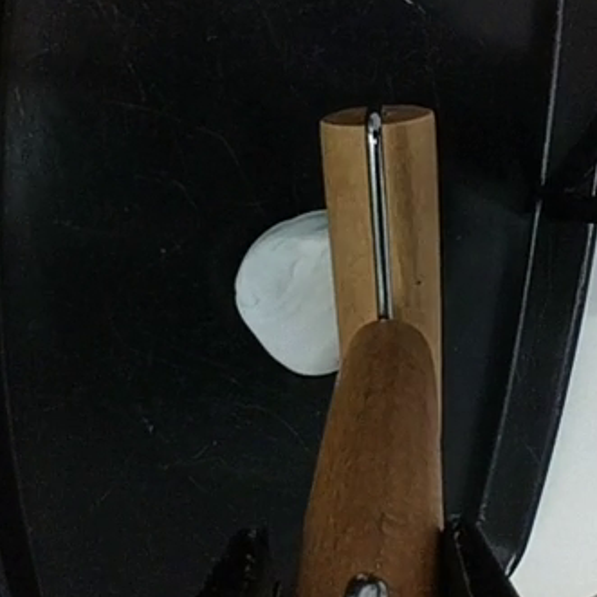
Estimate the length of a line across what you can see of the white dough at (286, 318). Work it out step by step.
Real span ≈ 5.1 cm
Opposite edges: (278, 224), (291, 371)
Span in pixels = √((291 - 278)² + (371 - 224)²) = 148 px
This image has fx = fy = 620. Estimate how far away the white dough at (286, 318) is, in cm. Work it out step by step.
Depth = focal length · real span / span in pixels = 620 · 5.1 / 148 = 21.4 cm
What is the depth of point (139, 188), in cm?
17.9
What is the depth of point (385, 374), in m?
0.122
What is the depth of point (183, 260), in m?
0.190
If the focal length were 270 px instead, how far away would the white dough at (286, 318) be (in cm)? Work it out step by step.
Depth = focal length · real span / span in pixels = 270 · 5.1 / 148 = 9.3 cm
